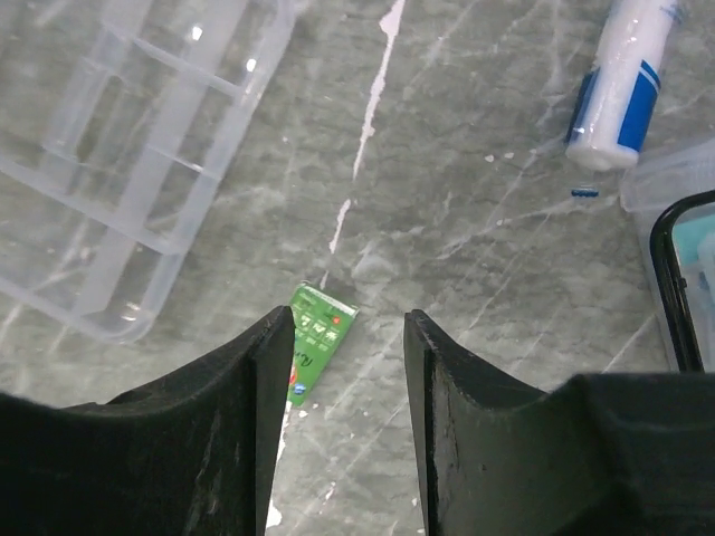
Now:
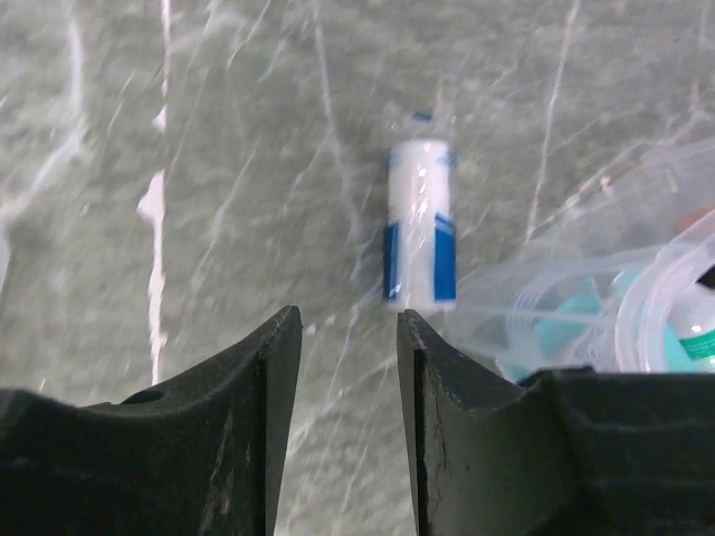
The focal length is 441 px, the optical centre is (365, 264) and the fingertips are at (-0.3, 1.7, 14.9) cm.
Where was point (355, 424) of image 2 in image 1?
[505, 255]
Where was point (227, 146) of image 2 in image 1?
out of view
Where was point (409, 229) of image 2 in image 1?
[606, 78]
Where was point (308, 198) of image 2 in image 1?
[518, 43]
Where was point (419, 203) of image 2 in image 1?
[625, 53]
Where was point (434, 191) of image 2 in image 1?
[645, 41]
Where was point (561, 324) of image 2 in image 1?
out of view
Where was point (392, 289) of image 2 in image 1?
[576, 131]
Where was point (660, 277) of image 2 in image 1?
out of view
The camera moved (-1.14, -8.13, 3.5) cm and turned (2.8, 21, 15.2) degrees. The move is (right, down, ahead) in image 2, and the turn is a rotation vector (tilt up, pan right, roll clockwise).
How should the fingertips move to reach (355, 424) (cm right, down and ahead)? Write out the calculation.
Same point in image 1: (505, 255)
Lens distortion: small
Corrected for the turn = (505, 255) rotated by (-2.8, -21, -15.2) degrees = (337, 263)
Shift in y = 263 - 424 = -161 px
Pixels from centre = 263 - 264 = -1 px
Depth = (focal length * move down - pixels from centre * move ahead) / shift = (441 * (-8.13) - (-1) * 3.5) / (-161) = (-3585.33 - (-3.5)) / (-161) = -3581.83 / (-161) = 22.2 cm
Right of the camera = (x - centre x) * depth / focal length = (355 - 365) * 22.2 / 441 = -0.5 cm
Down from the camera = (y - centre y) * depth / focal length = (424 - 264) * 22.2 / 441 = 8.1 cm
From the fingertips = (right, down, depth) - fingertips = (-0.5, 8.1, 22.2) - (-0.3, 1.7, 14.9) = (-0.2, 6.4, 7.3) cm
Between the fingers? no
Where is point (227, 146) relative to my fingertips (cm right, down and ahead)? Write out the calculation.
Same point in image 1: out of view, so can't triangulate
Depth by eye ≈ 20.3 cm
Right of the camera = (x - centre x) * depth / focal length = (227 - 365) * 20.3 / 441 = -6.4 cm
Down from the camera = (y - centre y) * depth / focal length = (146 - 264) * 20.3 / 441 = -5.4 cm
From the fingertips = (right, down, depth) - fingertips = (-6.4, -5.4, 20.3) - (-0.3, 1.7, 14.9) = (-6.1, -7.1, 5.4) cm
Between the fingers? no
